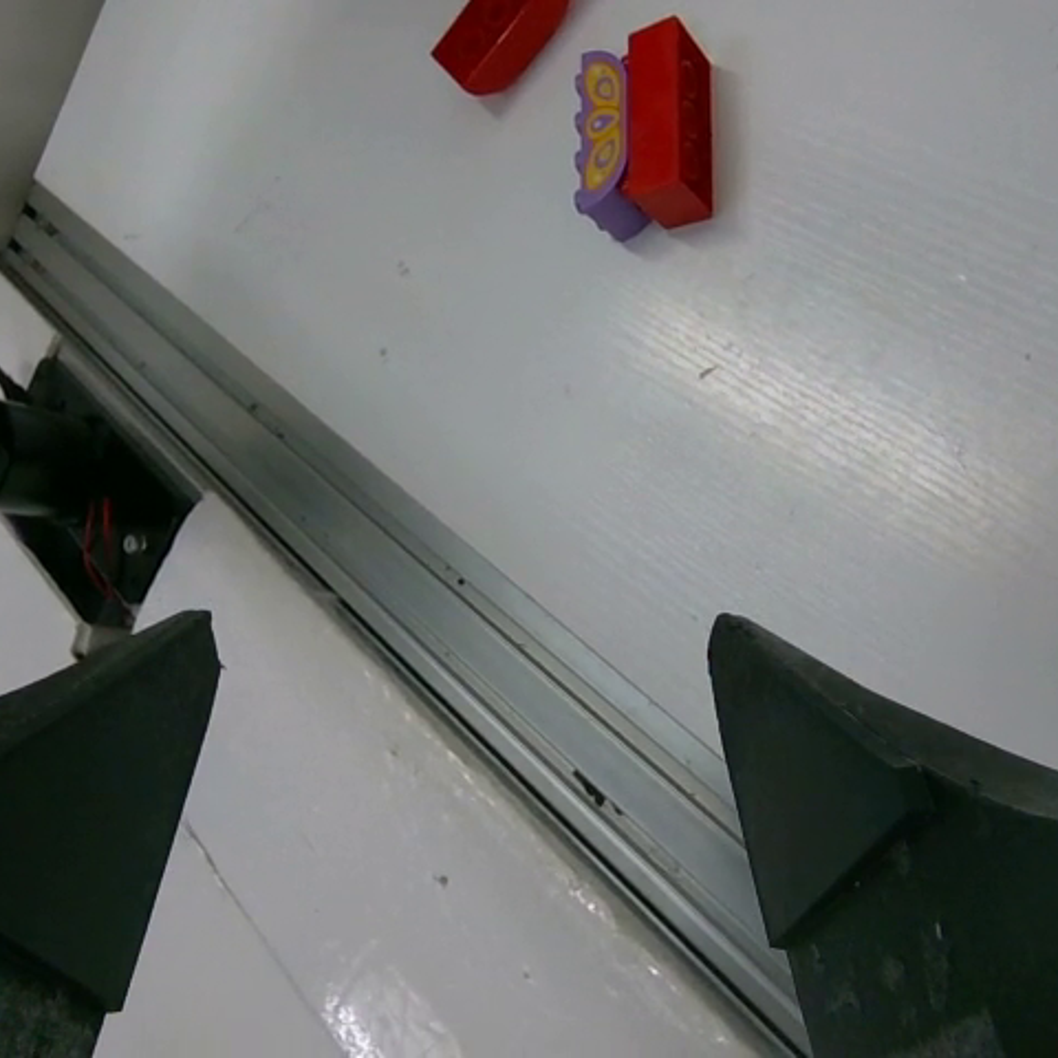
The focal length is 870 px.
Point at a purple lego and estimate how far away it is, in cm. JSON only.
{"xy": [602, 153], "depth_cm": 31.0}
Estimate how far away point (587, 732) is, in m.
0.330
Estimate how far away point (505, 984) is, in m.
0.323
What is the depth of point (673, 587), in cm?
30.9
